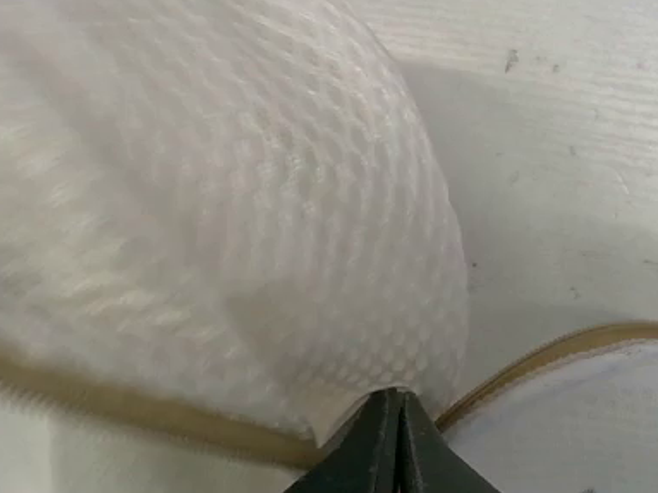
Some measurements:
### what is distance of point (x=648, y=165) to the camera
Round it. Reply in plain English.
The estimated depth of point (x=648, y=165) from the camera is 20 centimeters.

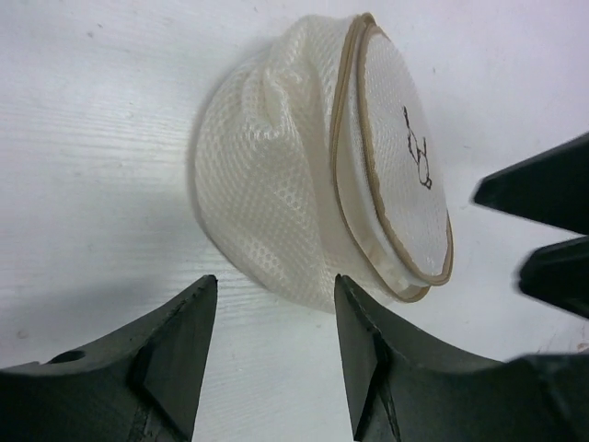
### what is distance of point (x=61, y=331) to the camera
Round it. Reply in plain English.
The estimated depth of point (x=61, y=331) from the camera is 17 centimeters.

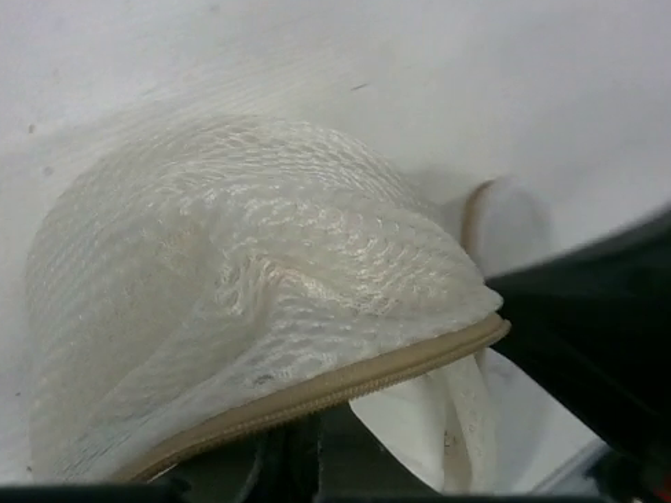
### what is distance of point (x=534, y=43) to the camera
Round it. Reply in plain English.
The estimated depth of point (x=534, y=43) from the camera is 33 centimeters.

